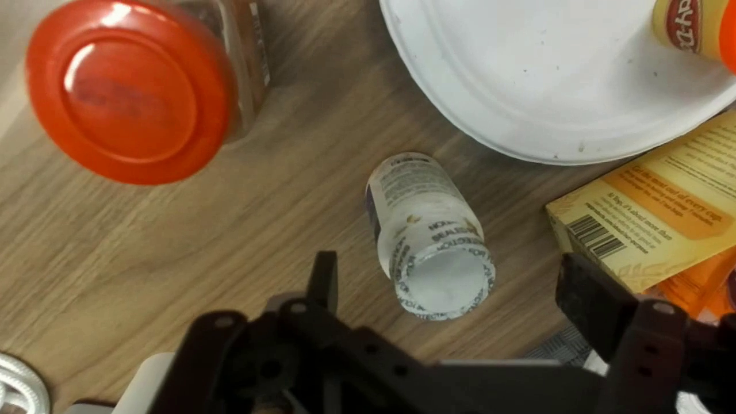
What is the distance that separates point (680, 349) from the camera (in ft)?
0.300

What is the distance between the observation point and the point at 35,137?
0.659ft

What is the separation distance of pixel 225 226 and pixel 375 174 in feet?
0.292

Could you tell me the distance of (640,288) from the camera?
0.586ft

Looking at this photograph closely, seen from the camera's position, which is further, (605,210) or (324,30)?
(605,210)

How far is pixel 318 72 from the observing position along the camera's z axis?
0.658ft

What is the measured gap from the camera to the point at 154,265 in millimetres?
240

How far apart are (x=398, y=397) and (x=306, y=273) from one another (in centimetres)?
18.2

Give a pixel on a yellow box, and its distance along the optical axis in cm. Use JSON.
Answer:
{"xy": [655, 202], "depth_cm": 20.8}

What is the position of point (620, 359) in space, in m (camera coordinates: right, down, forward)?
(0.052, 0.031, 0.088)

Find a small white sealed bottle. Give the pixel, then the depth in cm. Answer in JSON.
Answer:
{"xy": [428, 213], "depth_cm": 16.7}

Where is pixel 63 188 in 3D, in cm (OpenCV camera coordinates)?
(-15.5, -1.1, 21.4)

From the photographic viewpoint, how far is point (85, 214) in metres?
0.221

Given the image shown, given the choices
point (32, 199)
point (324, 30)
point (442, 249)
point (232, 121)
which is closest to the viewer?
point (232, 121)

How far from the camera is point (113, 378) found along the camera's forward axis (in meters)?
0.277

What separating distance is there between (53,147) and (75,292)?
89mm

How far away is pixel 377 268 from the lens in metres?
0.258

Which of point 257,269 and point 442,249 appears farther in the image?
point 257,269

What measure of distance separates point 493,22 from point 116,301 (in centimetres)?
25.5
